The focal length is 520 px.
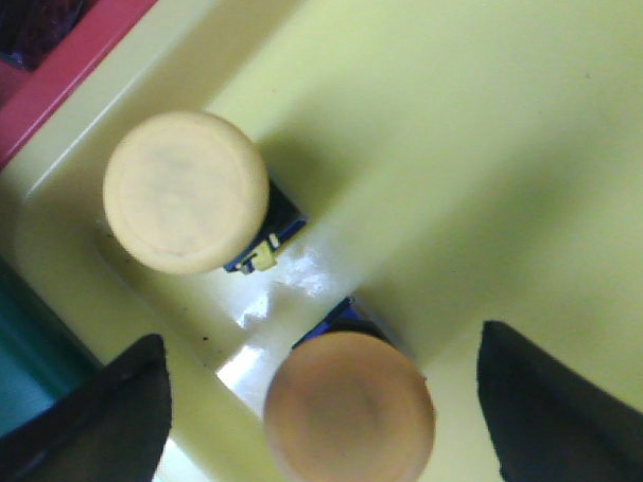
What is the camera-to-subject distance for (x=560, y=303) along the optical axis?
0.608 ft

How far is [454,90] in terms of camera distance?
0.621ft

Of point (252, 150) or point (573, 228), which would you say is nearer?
point (252, 150)

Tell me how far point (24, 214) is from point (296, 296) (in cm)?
9.6

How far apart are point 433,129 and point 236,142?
0.09m

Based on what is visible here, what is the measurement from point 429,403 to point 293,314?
0.08m

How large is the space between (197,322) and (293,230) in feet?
0.18

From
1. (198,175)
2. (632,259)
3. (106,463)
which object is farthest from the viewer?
(632,259)

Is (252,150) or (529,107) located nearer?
(252,150)

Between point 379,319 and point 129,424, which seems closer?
point 129,424

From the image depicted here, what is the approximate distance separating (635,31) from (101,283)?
0.689 feet

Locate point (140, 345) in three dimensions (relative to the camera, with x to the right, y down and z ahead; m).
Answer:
(-0.036, 0.021, 0.106)

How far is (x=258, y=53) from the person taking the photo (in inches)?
7.73

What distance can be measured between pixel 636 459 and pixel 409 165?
13.7cm

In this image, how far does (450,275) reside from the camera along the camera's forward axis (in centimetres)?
18.9

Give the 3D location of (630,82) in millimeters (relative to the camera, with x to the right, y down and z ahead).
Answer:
(108, -56, 183)

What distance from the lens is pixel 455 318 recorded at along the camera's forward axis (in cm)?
18.9

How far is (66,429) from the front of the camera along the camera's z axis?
0.255ft

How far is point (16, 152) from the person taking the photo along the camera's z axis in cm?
17.4

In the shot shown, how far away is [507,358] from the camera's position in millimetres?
99

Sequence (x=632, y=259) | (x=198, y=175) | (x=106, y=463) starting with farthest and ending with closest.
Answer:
(x=632, y=259), (x=198, y=175), (x=106, y=463)

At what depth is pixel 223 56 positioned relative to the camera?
188mm

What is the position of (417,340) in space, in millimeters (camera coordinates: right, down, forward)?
(35, 36, 190)
